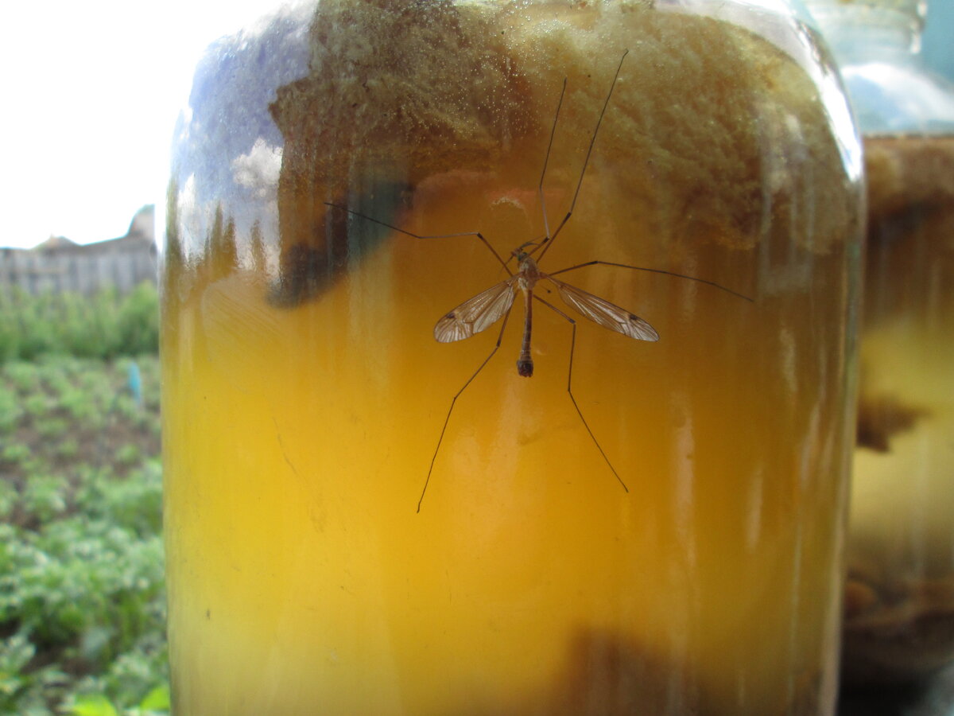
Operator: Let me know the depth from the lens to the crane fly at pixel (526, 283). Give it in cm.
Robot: approximately 18.9 cm
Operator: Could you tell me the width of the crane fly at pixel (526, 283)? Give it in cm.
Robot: approximately 5.5 cm
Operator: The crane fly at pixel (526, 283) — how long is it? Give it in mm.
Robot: approximately 78 mm
